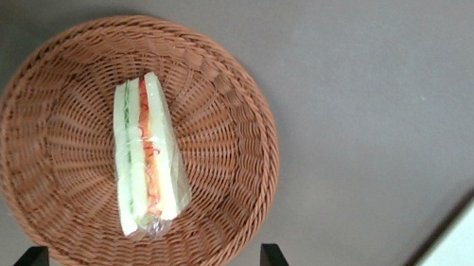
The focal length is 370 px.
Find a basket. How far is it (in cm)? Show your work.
Pixel: (43, 119)
Endpoints: (17, 72), (257, 231)
Span in the image = sqrt((257 - 17)**2 + (231 - 72)**2) = 288 px
Physical span ~ 28.8 cm
Depth = focal length * physical span / span in the image = 370 * 28.8 / 288 = 37.0 cm
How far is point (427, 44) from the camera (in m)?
0.39
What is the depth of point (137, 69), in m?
0.39
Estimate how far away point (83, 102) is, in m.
0.40
